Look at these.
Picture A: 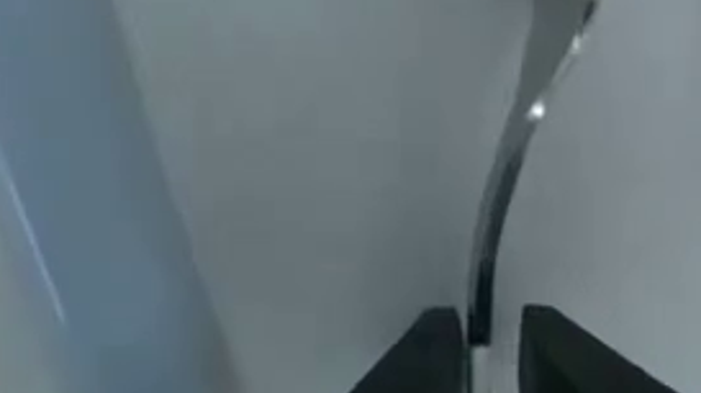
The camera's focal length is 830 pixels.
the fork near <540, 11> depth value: 0.10m
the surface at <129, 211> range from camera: 0.10m
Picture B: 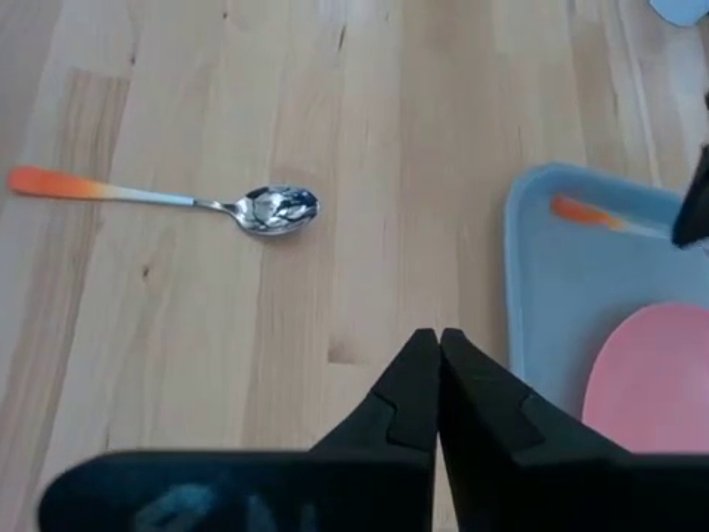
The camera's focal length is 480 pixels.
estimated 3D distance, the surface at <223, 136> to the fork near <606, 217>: 0.33m
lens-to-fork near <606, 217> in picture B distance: 0.41m
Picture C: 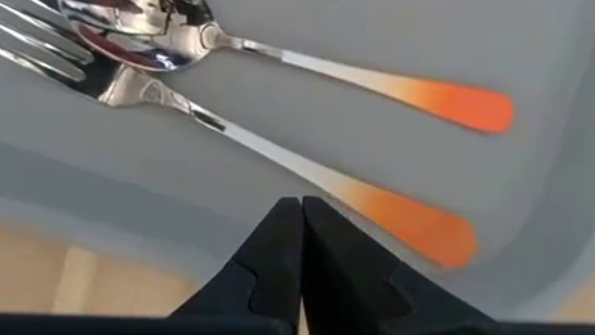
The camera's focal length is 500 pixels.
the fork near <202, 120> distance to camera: 0.18m
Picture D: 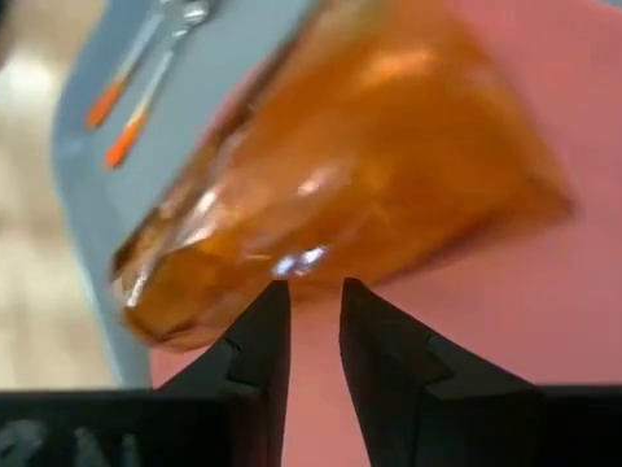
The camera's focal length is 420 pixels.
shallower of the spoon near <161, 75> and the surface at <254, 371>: The surface at <254, 371>
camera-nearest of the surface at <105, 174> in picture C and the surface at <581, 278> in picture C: The surface at <105, 174> in picture C
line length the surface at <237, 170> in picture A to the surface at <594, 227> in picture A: 0.05m
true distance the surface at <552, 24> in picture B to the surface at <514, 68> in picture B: 0.09m
